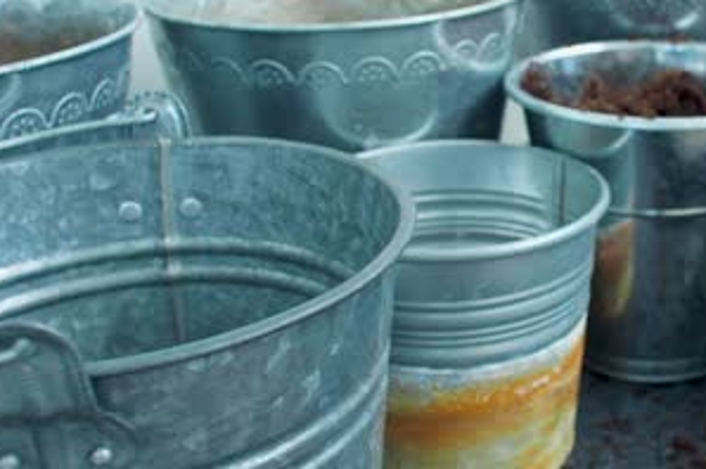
Tell me the distance between the camera and the bucket with soil filled to top at pixel (664, 188). Answer in cm.
approximately 68.2 cm
Tell me the distance between the camera and the empty metal bucket at pixel (342, 43). Answer in cm.
approximately 63.7 cm
